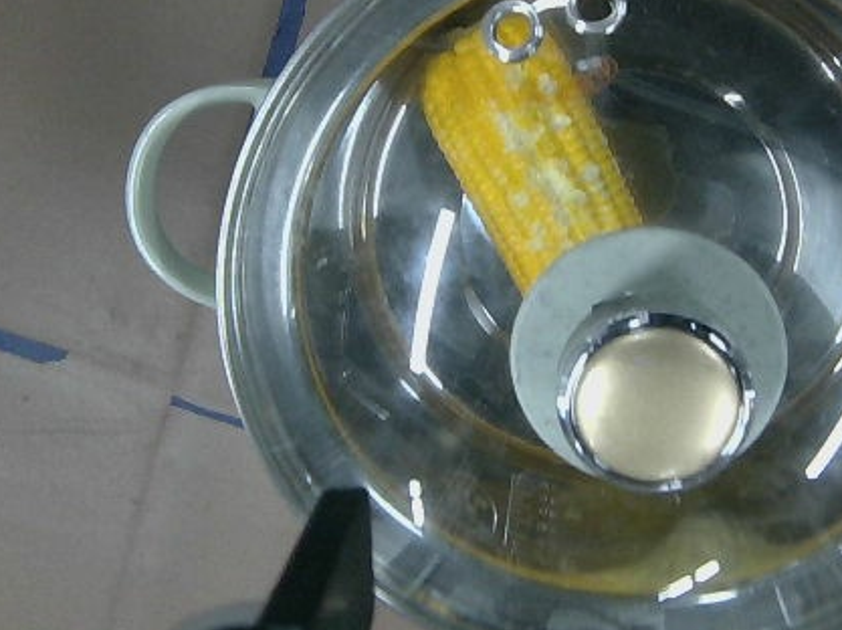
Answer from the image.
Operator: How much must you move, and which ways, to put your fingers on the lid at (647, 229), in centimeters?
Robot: right by 1.4, up by 3.8 and forward by 7.2
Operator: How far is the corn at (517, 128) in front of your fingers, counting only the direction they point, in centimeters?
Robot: 13.9
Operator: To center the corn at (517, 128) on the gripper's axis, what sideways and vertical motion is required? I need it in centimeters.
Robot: left by 2.0 and up by 5.8
